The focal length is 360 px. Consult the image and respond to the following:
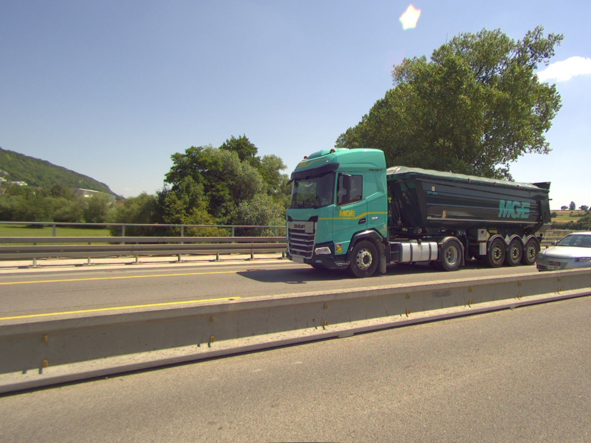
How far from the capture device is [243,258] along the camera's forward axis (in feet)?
43.4

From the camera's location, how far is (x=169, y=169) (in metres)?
50.5

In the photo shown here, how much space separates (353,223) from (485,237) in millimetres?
6617

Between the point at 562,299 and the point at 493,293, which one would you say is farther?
the point at 562,299

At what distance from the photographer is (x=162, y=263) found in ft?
37.9

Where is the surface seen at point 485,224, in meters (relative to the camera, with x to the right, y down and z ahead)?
(7.53, 0.12, 14.14)

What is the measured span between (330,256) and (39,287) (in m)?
6.73

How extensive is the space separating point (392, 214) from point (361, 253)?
158cm

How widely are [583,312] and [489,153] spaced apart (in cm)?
3676

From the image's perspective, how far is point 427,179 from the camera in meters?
11.8

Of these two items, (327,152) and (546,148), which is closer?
(327,152)

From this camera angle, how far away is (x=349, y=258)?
1025 centimetres

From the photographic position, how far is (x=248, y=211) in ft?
171

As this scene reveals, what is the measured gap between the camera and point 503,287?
22.1 ft

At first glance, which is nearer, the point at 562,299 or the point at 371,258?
the point at 562,299

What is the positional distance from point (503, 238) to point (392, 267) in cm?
529

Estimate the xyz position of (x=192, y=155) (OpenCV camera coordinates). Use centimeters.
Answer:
(-1435, -888, 5151)

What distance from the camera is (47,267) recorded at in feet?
33.2

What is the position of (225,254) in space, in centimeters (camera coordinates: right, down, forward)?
(-266, 122, 1391)

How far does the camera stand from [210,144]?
181 ft

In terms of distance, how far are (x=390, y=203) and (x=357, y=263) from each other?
2.06m

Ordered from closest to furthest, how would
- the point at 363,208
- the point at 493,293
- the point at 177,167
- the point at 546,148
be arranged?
the point at 493,293 → the point at 363,208 → the point at 546,148 → the point at 177,167

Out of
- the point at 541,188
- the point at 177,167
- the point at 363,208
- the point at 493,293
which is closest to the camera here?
the point at 493,293
